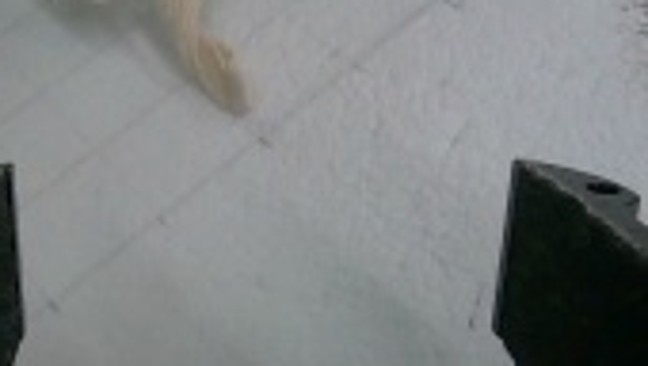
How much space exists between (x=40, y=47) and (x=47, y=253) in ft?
0.161

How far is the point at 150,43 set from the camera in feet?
0.544

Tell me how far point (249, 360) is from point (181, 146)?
43 millimetres

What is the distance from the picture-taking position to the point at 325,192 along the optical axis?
0.481 feet

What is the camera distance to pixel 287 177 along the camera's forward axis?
14.8cm

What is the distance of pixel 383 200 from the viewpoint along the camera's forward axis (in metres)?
0.146

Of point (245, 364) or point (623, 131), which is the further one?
point (623, 131)

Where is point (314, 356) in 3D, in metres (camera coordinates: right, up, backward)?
(-0.002, -0.027, -0.131)

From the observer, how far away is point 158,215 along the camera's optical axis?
145 millimetres

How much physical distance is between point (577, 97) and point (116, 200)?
0.084 meters

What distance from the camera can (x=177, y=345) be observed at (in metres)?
0.132

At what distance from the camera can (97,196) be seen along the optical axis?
0.147 metres

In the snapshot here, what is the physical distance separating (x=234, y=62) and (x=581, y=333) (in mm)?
93

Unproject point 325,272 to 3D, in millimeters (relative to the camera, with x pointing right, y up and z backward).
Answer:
(0, -15, -139)

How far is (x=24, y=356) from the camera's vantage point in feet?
0.430

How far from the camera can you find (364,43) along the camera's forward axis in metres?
0.164

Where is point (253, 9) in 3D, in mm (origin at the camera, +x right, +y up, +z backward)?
(-15, 35, -169)

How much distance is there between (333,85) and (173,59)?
3.2 cm
